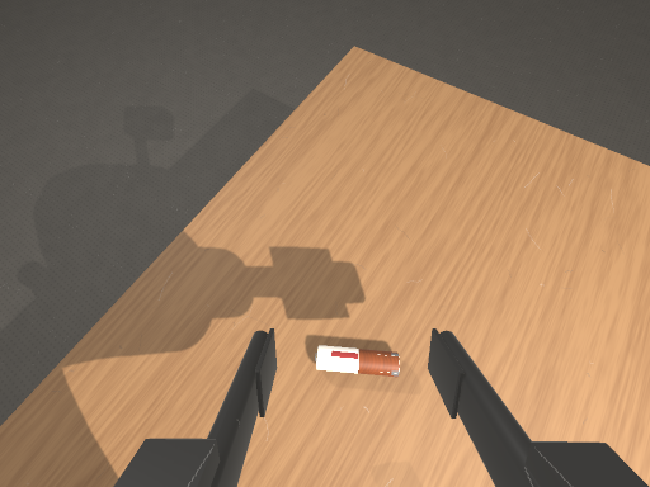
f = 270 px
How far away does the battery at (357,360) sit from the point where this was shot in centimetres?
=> 16.1
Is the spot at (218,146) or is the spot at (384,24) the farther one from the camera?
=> spot at (384,24)
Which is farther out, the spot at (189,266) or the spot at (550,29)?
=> spot at (550,29)
